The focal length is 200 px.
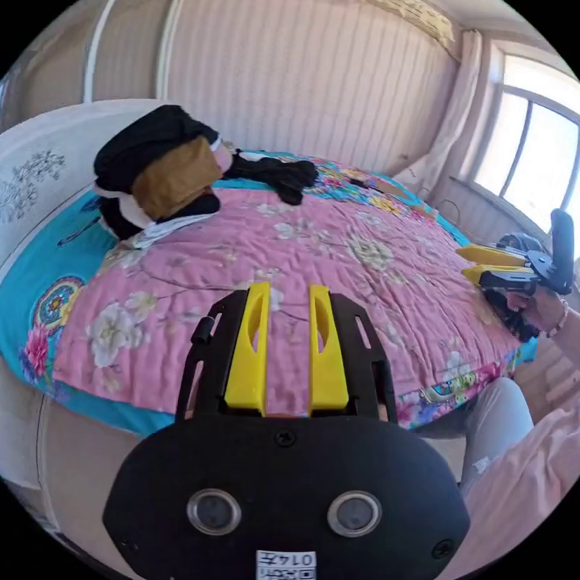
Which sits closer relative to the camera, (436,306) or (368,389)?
(368,389)

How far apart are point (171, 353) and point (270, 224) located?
1.546 ft

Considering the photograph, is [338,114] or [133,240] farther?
[338,114]

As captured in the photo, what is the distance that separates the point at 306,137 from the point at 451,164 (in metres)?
1.549

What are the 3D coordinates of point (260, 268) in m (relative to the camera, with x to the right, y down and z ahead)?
(-0.068, -0.050, 0.454)

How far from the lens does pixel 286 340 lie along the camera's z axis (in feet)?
1.139

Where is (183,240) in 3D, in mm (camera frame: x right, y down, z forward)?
(-286, -130, 478)

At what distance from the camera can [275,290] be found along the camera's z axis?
1.373 feet

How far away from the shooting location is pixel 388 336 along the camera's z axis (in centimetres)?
39.0

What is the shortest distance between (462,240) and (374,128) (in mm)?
1380

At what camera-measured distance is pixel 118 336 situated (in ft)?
0.867

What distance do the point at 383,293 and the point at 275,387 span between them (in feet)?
1.166

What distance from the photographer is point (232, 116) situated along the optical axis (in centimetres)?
129.9

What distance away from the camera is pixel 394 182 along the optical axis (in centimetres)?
158.2

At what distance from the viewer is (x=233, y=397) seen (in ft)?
0.206

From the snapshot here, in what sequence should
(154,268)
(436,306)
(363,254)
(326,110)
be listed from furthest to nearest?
(326,110), (363,254), (436,306), (154,268)

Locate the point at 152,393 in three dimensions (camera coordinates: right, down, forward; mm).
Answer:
(-214, 162, 240)

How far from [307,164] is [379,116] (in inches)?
50.90

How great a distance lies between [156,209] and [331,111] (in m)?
1.874

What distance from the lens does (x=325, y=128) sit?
4.761ft

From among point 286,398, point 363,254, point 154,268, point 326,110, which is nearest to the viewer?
point 286,398

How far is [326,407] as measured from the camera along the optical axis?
62 mm
